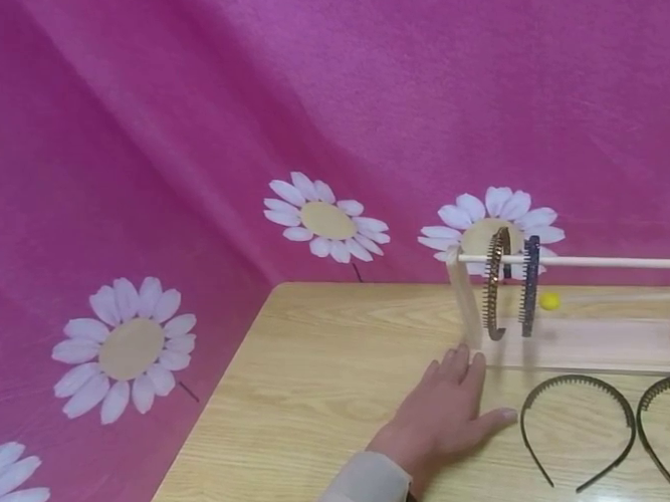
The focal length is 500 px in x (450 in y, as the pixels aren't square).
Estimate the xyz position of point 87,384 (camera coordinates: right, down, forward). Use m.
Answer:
(-0.249, 0.153, 0.571)

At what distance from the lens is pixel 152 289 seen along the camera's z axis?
24.85 inches

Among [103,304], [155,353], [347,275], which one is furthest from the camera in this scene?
[347,275]

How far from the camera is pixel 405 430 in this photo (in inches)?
19.46

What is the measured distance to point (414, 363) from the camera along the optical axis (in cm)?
66.1

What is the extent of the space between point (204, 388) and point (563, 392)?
480mm

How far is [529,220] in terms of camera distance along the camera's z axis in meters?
0.58

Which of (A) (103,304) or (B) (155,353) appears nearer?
(A) (103,304)

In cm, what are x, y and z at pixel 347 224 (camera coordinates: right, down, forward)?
(2.0, -4.0, 69.9)

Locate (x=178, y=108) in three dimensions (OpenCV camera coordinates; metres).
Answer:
(-0.169, -0.175, 0.610)

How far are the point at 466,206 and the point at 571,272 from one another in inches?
7.07

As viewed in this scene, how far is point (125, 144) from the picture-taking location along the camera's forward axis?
2.079ft

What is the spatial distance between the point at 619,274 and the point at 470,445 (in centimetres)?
31.0

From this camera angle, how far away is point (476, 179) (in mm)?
561

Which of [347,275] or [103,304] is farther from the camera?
[347,275]

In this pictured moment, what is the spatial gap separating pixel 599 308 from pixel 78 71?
2.164 feet

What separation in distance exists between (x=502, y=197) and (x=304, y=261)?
0.35 meters

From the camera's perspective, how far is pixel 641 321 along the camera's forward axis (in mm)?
562

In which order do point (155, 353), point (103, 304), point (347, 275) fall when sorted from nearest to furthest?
point (103, 304), point (155, 353), point (347, 275)

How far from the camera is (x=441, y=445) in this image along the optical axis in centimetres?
49.0

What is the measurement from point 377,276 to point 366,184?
22.8 cm

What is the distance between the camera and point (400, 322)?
0.72 meters
